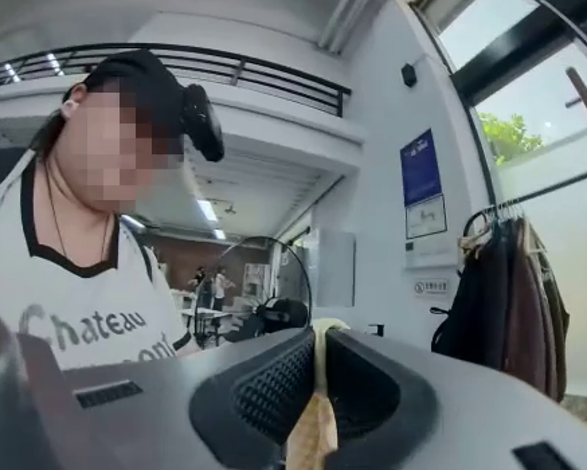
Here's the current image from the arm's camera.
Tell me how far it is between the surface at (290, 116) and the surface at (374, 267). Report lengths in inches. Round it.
59 in

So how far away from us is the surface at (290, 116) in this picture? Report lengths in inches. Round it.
66 in

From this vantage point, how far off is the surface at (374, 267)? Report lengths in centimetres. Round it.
146 cm

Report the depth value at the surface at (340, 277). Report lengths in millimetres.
1693 mm

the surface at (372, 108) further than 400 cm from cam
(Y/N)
N

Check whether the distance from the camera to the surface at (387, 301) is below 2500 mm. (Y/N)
Y

